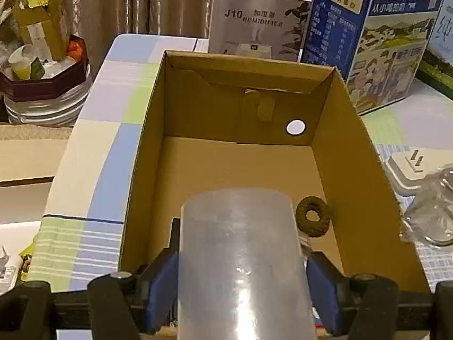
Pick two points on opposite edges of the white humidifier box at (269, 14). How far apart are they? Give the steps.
Real span ≈ 13.3 cm
Opposite edges: (211, 6), (307, 20)
Span in pixels = √((307 - 211)² + (20 - 6)²) = 97 px
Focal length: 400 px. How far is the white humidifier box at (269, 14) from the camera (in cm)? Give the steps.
Depth = focal length × real span / span in pixels = 400 × 13.3 / 97 = 54.8 cm
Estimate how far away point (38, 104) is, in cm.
102.1
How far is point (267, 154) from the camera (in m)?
0.53
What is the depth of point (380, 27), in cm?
50.7
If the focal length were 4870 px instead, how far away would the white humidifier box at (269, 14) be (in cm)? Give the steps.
Depth = focal length × real span / span in pixels = 4870 × 13.3 / 97 = 667.7 cm
